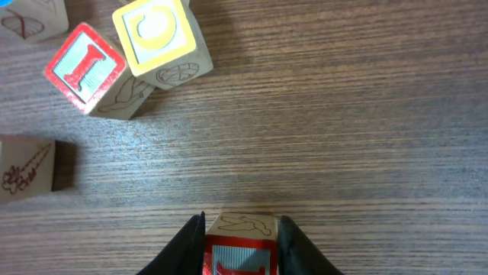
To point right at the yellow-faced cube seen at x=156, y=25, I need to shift 0.035 metres left and 0.071 metres up.
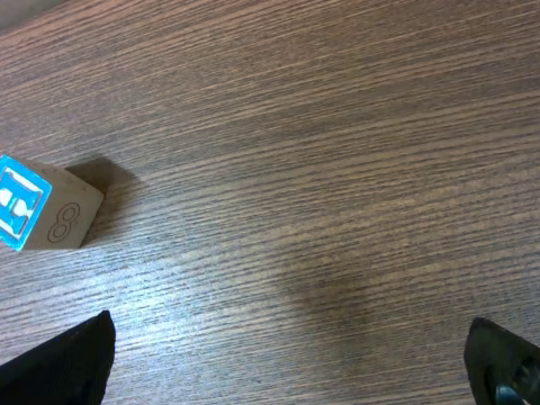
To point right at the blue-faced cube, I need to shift 0.099 metres left and 0.011 metres up.
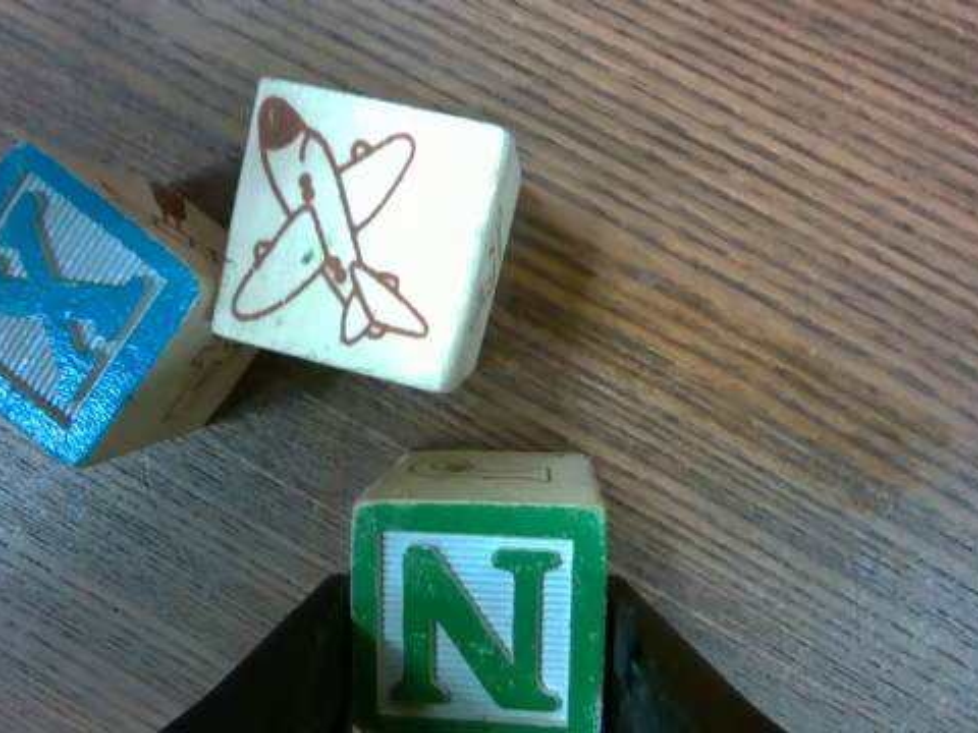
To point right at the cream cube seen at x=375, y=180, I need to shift 0.011 metres left and 0.059 metres up.
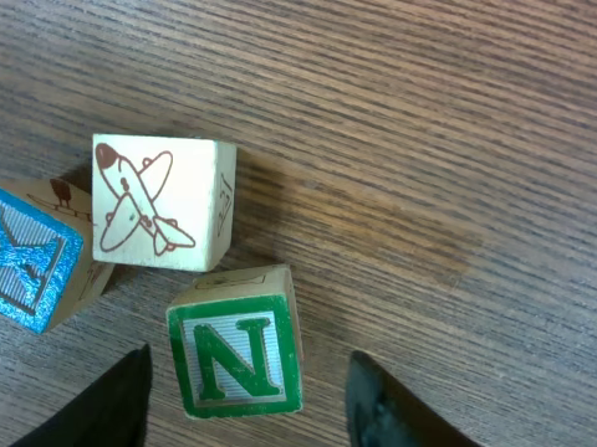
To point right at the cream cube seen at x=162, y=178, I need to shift 0.019 metres left and 0.042 metres up.
